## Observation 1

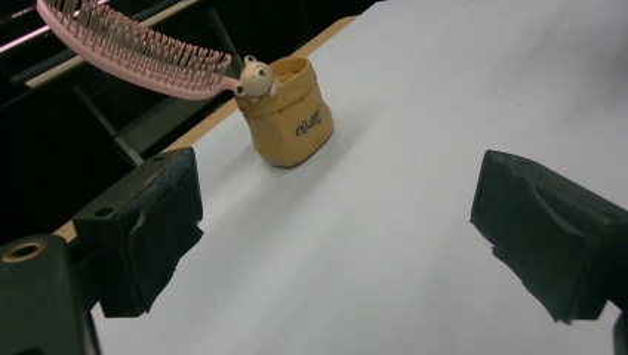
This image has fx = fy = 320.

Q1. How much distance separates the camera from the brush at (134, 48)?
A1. roughly 21.7 cm

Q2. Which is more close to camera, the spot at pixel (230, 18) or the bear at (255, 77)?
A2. the bear at (255, 77)

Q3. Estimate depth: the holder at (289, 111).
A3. roughly 28.2 cm

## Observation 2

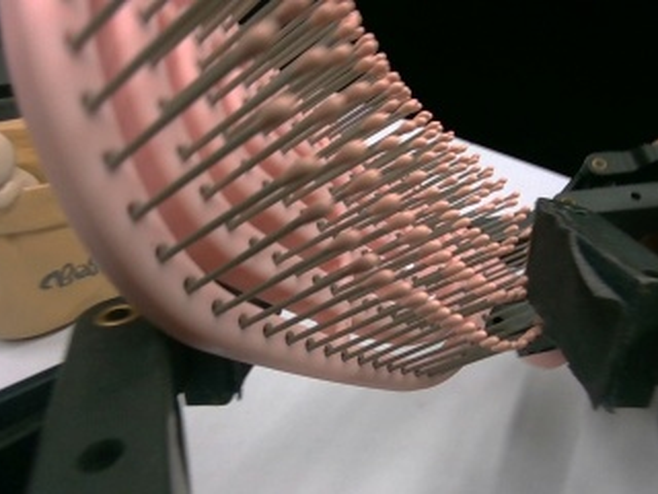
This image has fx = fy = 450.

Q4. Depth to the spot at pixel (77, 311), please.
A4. roughly 22.9 cm

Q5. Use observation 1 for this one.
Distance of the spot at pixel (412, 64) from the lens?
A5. roughly 39.0 cm

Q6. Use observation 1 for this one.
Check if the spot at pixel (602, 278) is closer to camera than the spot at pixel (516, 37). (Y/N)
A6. Y

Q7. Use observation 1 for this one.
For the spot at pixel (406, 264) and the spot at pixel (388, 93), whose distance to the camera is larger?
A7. the spot at pixel (388, 93)

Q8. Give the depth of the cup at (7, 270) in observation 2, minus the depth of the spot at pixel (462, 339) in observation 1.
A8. 4.2 cm

